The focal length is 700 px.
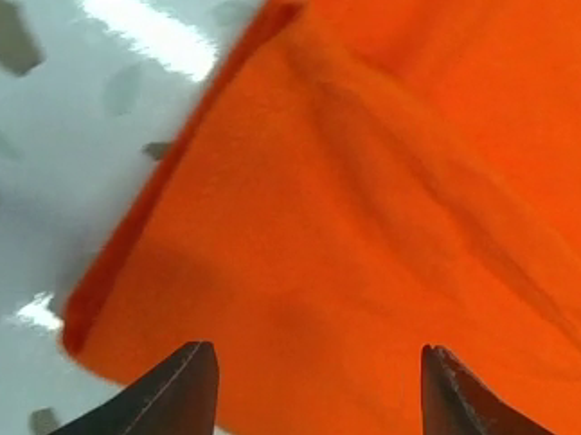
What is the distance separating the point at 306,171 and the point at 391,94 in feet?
0.116

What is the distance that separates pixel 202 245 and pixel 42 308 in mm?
45

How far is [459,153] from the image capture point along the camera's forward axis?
22.9 centimetres

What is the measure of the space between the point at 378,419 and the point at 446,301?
0.159ft

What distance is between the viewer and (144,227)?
0.192 meters

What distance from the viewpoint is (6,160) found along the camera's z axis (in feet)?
0.584

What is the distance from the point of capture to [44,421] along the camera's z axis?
19.7 centimetres

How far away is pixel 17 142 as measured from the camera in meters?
0.178

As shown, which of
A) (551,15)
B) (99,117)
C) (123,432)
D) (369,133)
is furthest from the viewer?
(551,15)

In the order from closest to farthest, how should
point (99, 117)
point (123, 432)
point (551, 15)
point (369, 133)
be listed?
point (123, 432), point (99, 117), point (369, 133), point (551, 15)

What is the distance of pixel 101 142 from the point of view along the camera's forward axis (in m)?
0.187

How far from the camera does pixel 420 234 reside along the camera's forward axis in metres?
0.232

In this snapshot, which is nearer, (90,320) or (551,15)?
(90,320)

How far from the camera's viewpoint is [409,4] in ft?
0.695

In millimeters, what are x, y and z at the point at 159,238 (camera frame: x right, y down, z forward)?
(-35, 6, 194)

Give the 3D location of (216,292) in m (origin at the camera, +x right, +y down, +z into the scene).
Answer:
(-0.021, 0.022, 0.205)

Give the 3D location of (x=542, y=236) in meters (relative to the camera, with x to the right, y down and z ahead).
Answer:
(0.095, 0.007, 0.256)

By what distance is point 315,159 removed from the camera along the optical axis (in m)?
0.208

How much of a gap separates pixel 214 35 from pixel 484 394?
0.126 metres

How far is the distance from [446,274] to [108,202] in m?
0.117

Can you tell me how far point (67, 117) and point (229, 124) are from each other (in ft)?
0.134

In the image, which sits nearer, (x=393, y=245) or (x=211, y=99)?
(x=211, y=99)
